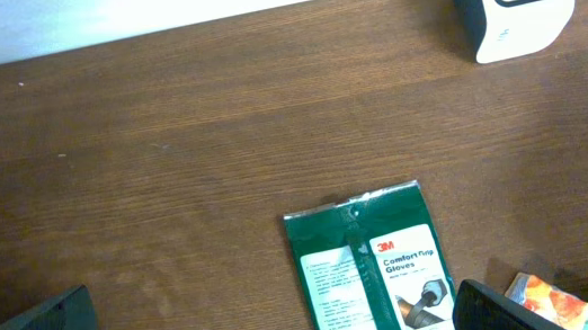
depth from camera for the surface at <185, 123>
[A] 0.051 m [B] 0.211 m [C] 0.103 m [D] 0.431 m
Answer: D
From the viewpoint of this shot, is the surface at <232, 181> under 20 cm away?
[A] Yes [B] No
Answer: B
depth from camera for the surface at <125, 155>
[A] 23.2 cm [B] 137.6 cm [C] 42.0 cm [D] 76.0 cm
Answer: C
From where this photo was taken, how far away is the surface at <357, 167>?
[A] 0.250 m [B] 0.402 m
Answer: B
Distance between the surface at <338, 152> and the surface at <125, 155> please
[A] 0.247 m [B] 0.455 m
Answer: A
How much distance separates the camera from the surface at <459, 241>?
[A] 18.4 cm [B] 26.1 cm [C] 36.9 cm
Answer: C
